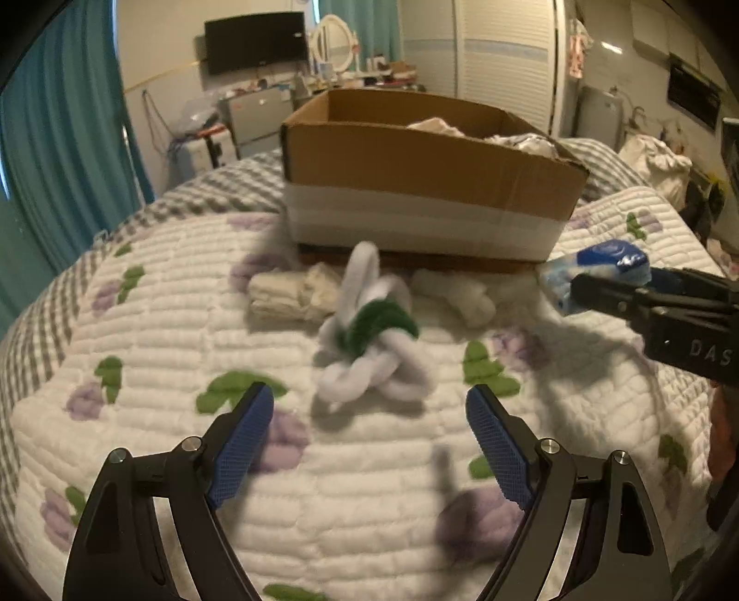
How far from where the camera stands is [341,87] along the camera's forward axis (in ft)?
4.936

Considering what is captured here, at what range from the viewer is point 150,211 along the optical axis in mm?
270

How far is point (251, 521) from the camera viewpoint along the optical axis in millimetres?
93

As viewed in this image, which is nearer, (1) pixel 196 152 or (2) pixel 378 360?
(2) pixel 378 360

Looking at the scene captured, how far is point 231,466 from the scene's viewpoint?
0.070 m

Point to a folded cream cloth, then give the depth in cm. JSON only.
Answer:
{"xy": [290, 293], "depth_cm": 15.9}

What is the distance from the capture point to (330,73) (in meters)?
1.519

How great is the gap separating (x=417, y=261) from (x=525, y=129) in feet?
0.649

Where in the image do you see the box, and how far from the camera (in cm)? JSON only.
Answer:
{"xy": [415, 184], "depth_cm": 15.7}

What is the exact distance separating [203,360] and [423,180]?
0.168 metres

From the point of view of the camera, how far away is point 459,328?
17.7 centimetres

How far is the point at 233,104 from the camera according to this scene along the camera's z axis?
3.606ft

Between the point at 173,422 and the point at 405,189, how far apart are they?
0.189m

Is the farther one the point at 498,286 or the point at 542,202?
the point at 498,286

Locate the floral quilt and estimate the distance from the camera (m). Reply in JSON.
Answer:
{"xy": [369, 485], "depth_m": 0.110}

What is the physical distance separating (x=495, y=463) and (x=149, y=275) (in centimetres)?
26.2

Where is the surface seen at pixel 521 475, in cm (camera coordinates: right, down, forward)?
(4.4, 4.6, 6.2)

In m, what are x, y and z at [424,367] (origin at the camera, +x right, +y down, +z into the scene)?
(0.027, 0.026, 0.126)

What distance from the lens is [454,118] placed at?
0.263 metres

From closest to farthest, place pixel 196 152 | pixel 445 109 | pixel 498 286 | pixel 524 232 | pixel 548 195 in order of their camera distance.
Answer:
pixel 548 195, pixel 524 232, pixel 498 286, pixel 445 109, pixel 196 152
